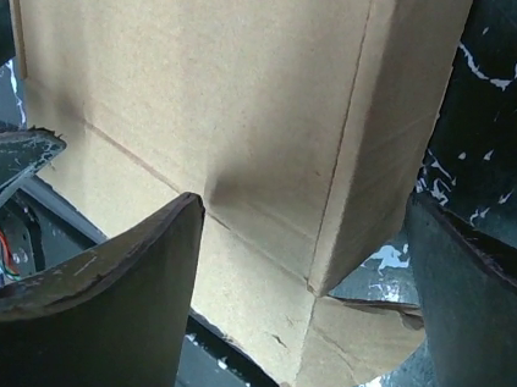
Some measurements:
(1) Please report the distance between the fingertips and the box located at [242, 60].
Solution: around 4.9 cm
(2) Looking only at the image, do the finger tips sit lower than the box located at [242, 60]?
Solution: yes
